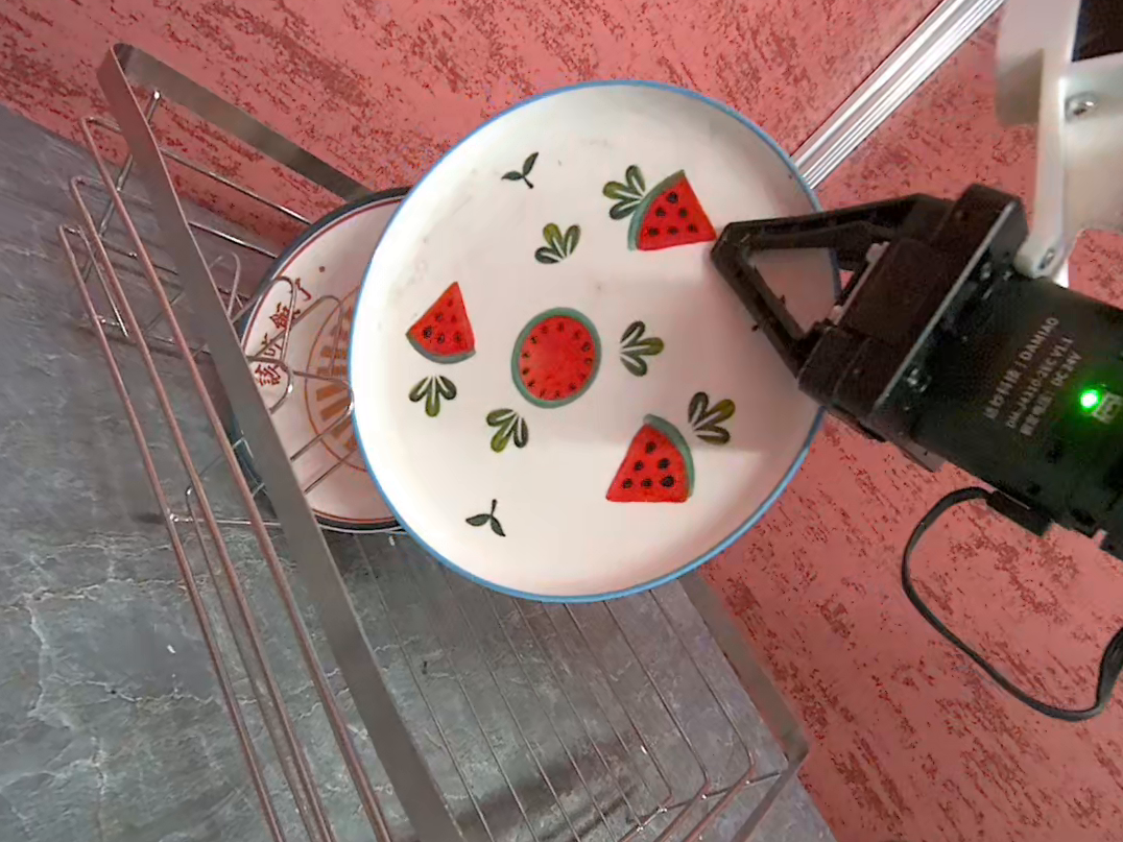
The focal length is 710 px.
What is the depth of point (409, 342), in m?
0.321
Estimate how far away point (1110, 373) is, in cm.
18.3
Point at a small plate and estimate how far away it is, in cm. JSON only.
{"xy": [584, 417], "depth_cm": 30.4}
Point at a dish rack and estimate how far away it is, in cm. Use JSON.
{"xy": [522, 773], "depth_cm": 39.3}
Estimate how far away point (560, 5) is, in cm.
55.9
